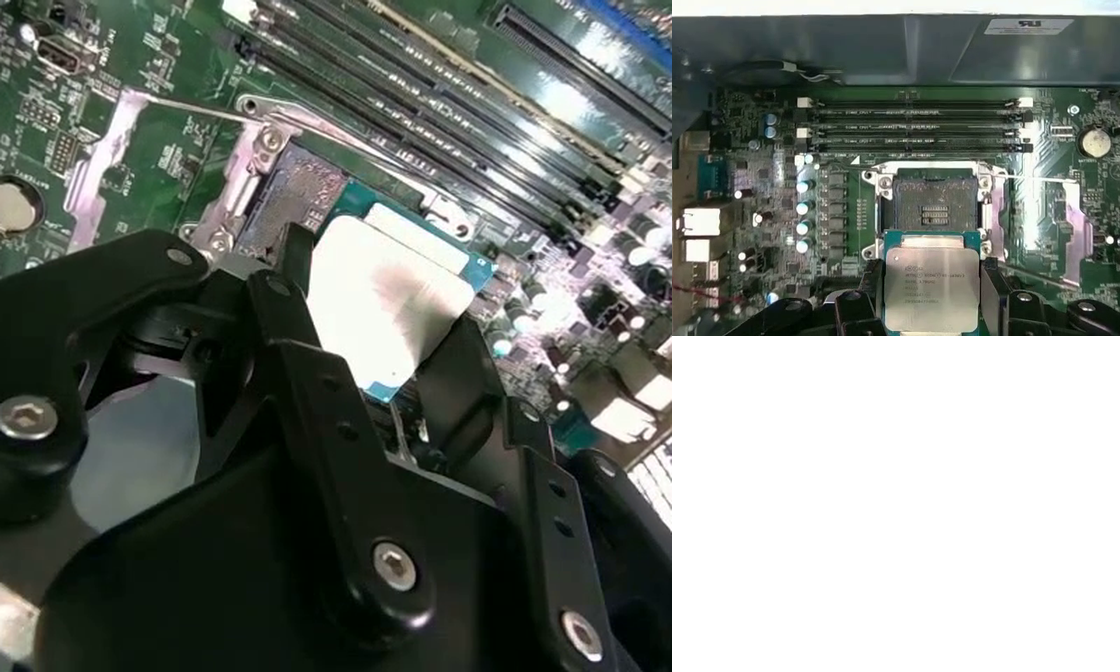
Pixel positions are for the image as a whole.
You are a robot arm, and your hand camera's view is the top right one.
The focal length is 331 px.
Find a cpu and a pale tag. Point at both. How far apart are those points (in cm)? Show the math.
Cpu: at (930, 283), depth ≈ 14.9 cm
Pale tag: at (1029, 26), depth ≈ 12.6 cm
Gap across the image ≈ 11.4 cm
Depth gap = 14.9 - 12.6 = 2.3 cm
Distance = √(gap across the image² + depth gap²) = √(11.4² + 2.3²) = 11.6 cm
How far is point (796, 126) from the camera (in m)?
0.22
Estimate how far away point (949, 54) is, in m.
0.16
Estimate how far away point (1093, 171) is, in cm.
23.4
